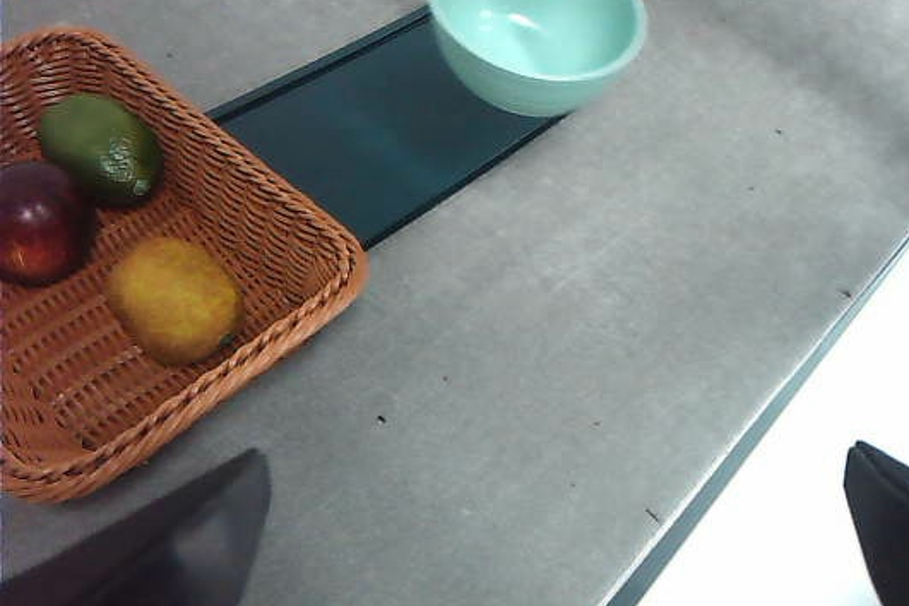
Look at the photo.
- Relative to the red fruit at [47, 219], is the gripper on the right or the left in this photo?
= right
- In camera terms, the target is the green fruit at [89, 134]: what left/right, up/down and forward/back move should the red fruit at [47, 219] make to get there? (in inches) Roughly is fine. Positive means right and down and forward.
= +0, -2, +1
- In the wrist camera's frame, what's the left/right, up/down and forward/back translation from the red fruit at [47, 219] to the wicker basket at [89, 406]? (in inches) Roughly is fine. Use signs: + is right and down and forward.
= +1, +4, +0
